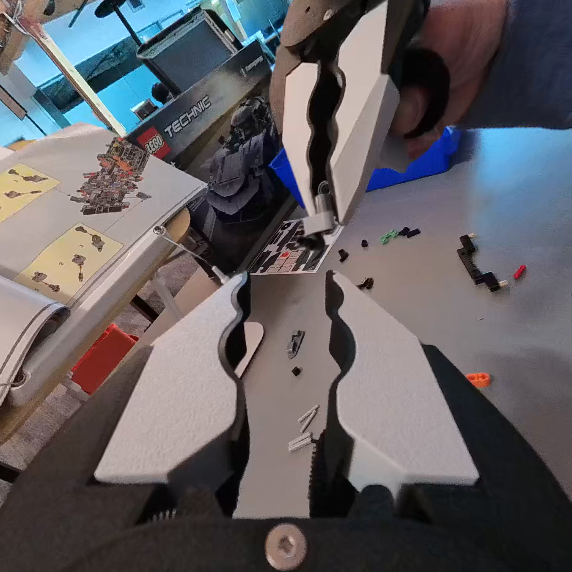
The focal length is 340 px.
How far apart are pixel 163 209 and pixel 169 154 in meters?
0.17

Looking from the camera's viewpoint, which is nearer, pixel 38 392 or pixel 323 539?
pixel 323 539

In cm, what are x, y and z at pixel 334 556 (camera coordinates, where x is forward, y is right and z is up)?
(4.5, 0.7, -3.8)

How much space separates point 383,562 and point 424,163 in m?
0.55

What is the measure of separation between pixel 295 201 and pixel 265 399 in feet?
1.52

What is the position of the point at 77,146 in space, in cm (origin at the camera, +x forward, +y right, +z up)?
(44.1, -26.0, 17.1)

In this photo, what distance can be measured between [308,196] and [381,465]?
131 mm

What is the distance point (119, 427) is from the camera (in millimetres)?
69

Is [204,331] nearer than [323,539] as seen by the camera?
No

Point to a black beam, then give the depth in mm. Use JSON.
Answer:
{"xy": [469, 263], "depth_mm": 349}

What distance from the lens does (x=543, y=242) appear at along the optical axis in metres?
0.33

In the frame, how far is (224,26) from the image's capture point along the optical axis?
88.9 centimetres

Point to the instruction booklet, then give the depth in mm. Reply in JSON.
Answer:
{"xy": [28, 221], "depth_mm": 357}

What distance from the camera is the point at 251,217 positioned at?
0.66 m

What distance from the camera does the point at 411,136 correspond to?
0.19m

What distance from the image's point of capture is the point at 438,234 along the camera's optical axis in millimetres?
419

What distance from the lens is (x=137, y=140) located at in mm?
499

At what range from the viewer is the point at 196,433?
68 mm

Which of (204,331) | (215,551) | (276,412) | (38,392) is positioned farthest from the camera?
(276,412)
